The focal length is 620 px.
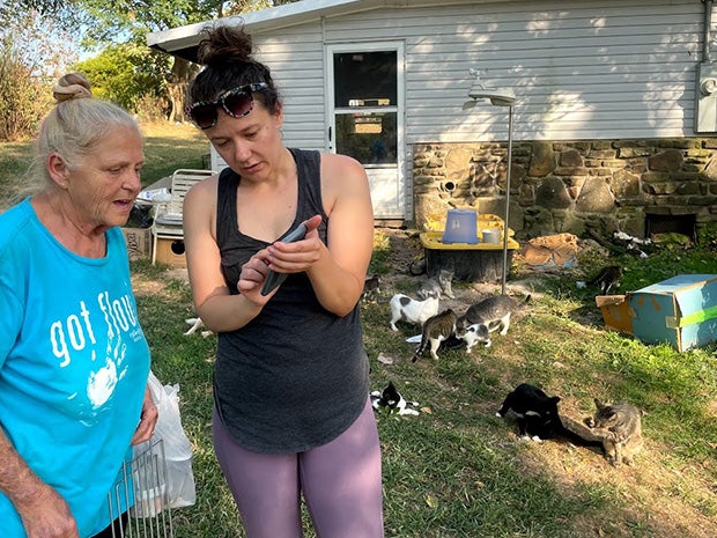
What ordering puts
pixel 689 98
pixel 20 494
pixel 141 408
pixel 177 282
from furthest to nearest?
pixel 689 98 → pixel 177 282 → pixel 141 408 → pixel 20 494

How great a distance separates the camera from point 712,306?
5048 mm

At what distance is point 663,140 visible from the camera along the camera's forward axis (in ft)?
28.2

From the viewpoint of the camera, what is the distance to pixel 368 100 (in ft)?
29.3

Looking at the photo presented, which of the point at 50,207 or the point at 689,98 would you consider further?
the point at 689,98

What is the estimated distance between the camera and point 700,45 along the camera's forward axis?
329 inches

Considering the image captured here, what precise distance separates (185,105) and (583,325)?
4.80m

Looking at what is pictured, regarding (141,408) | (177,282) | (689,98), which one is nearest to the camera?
(141,408)

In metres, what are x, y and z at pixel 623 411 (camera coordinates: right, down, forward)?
(1.47, 0.79, 3.49)

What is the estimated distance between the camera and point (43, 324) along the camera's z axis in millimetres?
1343

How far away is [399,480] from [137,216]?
19.5ft

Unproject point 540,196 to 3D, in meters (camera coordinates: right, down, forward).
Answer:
(2.58, -1.03, 8.88)

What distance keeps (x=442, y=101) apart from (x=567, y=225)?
8.18ft

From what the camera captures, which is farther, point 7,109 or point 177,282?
point 7,109

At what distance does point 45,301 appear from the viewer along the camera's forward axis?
1.35 m

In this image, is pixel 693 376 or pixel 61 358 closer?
pixel 61 358

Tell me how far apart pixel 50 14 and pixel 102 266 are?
22.9 m

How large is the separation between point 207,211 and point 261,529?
84 centimetres

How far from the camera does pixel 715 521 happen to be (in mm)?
2998

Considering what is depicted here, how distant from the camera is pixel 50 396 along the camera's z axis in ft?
4.53

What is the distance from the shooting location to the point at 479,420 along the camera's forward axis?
3897mm

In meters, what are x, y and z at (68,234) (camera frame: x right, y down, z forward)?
(-0.70, -0.08, 1.48)

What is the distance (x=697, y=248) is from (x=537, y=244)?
225 centimetres
